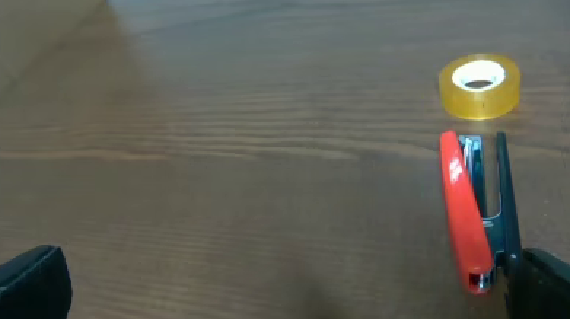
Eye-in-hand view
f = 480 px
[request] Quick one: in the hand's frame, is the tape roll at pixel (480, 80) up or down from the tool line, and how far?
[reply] 0.062 m down.
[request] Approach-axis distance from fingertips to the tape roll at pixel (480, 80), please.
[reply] 0.245 m.
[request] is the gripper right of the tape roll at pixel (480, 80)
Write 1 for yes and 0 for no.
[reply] 0
